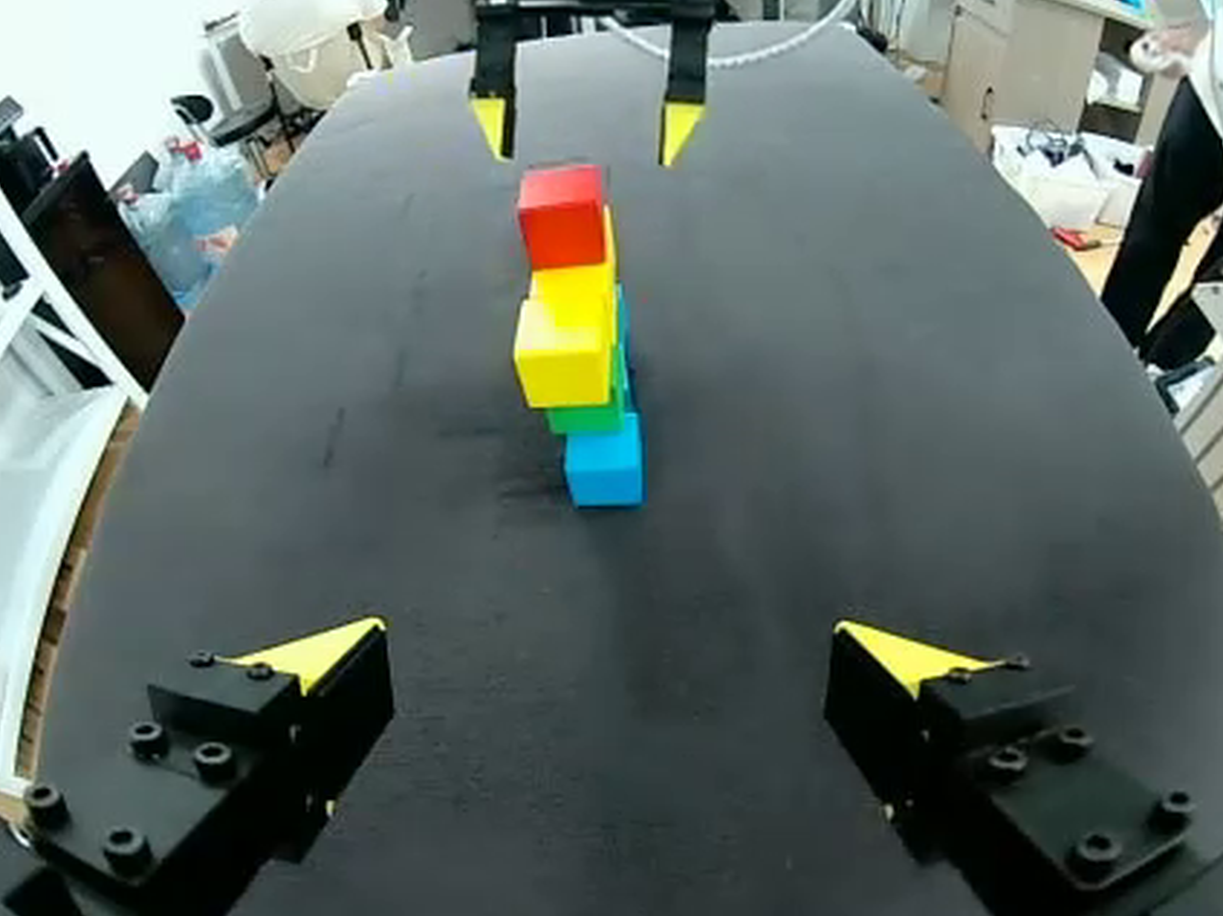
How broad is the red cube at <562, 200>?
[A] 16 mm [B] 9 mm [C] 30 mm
C
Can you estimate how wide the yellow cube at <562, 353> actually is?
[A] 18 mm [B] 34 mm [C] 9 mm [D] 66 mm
B
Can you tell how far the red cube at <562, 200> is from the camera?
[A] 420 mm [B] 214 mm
B
